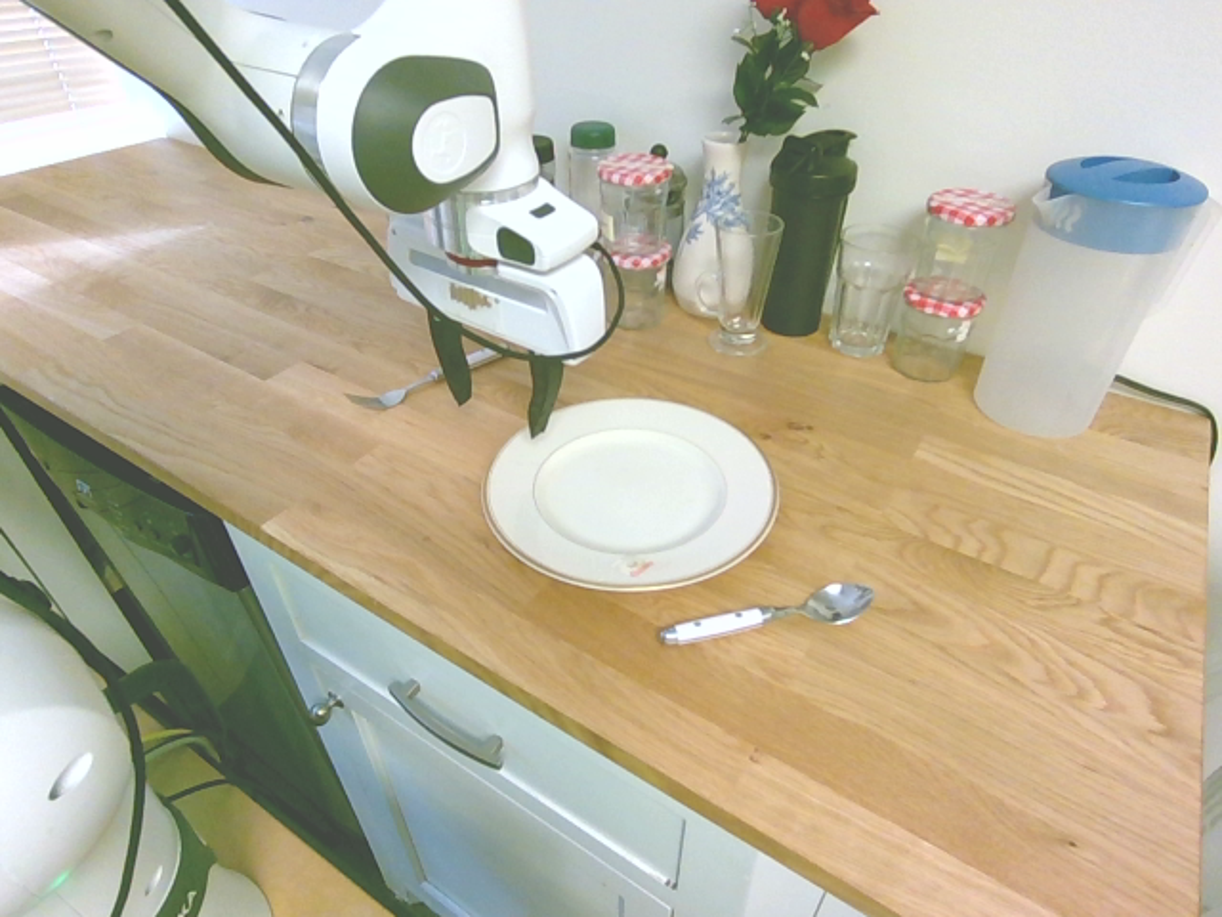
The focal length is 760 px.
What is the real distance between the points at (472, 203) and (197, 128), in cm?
16.7
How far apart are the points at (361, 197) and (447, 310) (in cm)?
18.1
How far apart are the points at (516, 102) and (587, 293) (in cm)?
13.2
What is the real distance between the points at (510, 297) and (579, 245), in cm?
7.2
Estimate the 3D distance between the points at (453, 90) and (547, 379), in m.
0.242
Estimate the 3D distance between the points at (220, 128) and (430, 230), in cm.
14.4
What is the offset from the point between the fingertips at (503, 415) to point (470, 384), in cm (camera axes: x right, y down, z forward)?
-3.1, -2.8, 1.0
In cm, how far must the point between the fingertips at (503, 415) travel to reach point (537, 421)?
5.5
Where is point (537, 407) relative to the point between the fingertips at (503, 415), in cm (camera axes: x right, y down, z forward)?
3.6, -0.3, -5.1
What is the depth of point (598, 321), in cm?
56.6
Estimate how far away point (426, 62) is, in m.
0.409
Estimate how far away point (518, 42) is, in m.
0.472
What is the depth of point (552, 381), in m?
0.622
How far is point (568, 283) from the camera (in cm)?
52.9
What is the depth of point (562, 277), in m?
0.527
